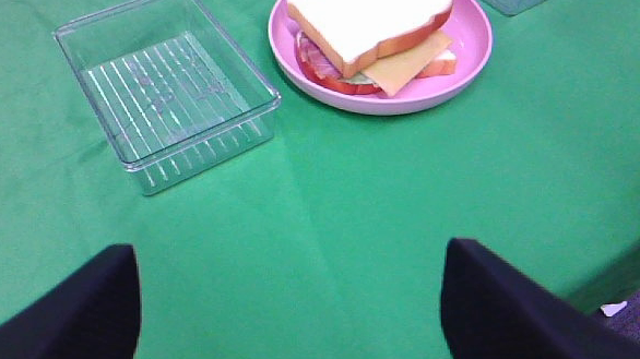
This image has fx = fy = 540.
The side offset from the fingertips to the green cloth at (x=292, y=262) works out to 0.6 cm right.
The forward distance from the fingertips along the gripper's pointing direction to the green cloth is 23.3 cm.
